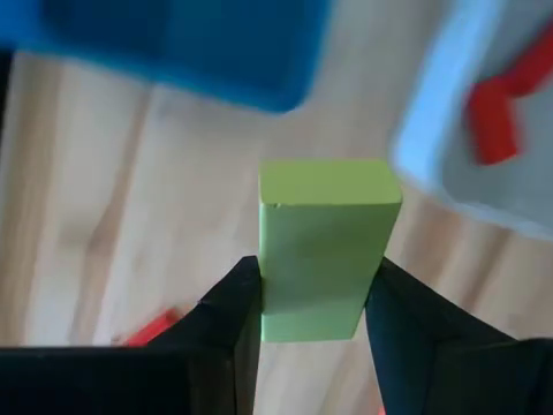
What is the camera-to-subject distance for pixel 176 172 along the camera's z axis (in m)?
0.282

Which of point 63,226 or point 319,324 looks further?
point 63,226

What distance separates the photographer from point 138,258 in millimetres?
297

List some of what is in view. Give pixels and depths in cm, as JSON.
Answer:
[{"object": "yellow-green block", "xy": [325, 231], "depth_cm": 8.2}]

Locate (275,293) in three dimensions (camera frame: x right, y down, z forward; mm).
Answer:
(0, 22, 96)

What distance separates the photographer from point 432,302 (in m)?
0.075

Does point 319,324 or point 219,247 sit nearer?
point 319,324

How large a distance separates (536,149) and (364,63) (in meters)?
0.153

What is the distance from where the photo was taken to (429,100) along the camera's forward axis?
0.241 m

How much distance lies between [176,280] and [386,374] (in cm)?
24.6

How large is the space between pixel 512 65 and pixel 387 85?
0.093 metres

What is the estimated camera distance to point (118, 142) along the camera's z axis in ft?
0.900

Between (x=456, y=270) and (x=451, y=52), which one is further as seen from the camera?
(x=456, y=270)

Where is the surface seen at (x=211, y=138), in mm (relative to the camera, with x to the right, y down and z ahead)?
(-48, -51, 277)

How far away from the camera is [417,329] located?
0.067 meters

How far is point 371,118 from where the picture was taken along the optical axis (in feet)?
0.919

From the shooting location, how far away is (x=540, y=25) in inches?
10.47

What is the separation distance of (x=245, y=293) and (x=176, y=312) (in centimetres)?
25.1
